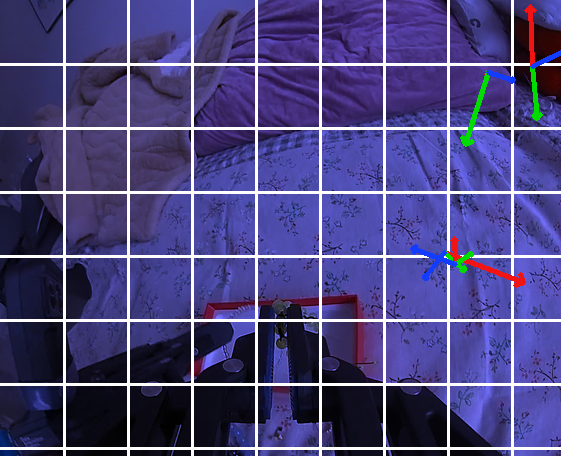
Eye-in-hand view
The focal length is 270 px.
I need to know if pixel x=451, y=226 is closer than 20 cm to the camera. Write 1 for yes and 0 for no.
0
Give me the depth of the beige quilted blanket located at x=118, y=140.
69.3 cm
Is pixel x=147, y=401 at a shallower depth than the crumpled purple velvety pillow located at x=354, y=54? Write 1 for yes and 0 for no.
1
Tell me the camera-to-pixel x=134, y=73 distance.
76.7 cm
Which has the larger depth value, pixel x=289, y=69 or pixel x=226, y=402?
pixel x=289, y=69
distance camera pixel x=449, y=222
29.2 cm
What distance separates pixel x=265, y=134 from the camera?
58.8 cm
